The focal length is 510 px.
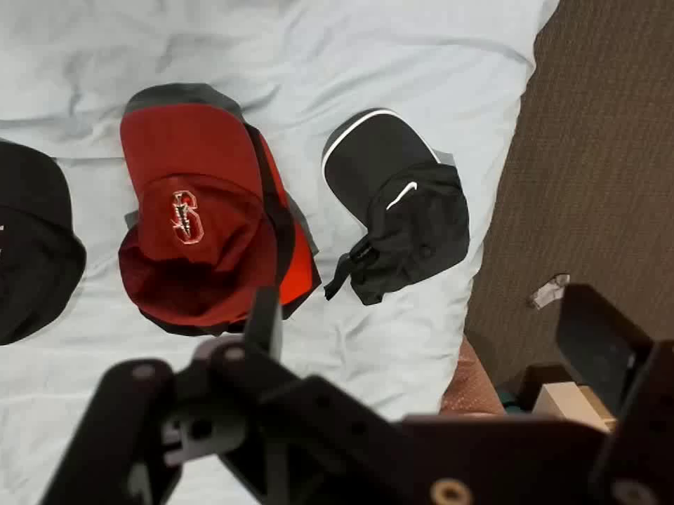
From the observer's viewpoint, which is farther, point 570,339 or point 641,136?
point 641,136

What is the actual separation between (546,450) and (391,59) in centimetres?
53.1

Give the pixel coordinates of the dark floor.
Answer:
(646, 154)

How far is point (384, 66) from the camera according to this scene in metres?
0.565

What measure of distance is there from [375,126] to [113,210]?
325 millimetres

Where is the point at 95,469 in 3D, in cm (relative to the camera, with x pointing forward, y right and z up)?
(8.1, -3.9, -3.5)

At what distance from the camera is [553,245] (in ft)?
4.886

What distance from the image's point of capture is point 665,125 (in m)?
1.333

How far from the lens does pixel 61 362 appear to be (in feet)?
2.364

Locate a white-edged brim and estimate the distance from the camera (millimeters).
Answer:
(390, 158), 589 millimeters

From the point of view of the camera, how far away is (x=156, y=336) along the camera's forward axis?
2.375 ft

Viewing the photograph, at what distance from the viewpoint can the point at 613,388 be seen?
0.438 ft

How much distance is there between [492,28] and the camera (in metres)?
0.559

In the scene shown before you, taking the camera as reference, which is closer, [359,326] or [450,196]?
[450,196]

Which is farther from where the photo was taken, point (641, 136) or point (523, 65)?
point (641, 136)

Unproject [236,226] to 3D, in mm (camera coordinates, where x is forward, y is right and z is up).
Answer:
(540, -105, 27)

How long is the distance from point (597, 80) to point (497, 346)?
85.5 cm

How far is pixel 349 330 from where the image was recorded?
2.489 feet

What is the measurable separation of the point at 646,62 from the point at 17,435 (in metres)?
1.488
